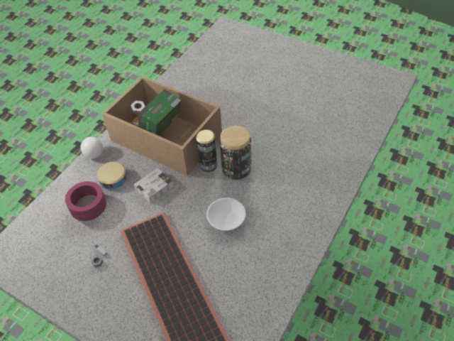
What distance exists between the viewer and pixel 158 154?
1.441 m

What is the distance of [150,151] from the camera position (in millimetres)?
1457

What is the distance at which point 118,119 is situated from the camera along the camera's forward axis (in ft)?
4.705

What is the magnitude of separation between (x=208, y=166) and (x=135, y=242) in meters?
0.310

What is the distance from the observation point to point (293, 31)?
120.86 inches

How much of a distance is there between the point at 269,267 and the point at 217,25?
1.095m

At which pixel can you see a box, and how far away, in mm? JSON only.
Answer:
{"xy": [153, 185], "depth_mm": 1387}

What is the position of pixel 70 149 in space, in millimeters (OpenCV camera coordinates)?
(-815, -109, 2493)

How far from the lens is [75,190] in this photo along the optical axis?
136.6 centimetres

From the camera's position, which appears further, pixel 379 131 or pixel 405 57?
pixel 405 57

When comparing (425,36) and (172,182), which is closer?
(172,182)

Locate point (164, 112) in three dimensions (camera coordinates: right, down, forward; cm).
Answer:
(-18.5, -17.2, 142.4)

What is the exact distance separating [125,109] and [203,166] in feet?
1.094

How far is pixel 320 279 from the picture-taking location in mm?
1964

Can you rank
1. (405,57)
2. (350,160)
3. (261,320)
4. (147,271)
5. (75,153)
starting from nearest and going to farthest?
(261,320) < (147,271) < (350,160) < (75,153) < (405,57)

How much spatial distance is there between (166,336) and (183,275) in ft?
0.510

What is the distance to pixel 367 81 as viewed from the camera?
66.00 inches

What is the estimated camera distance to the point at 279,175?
4.671 feet

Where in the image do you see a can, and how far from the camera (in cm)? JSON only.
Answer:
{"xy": [206, 150], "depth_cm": 136.6}
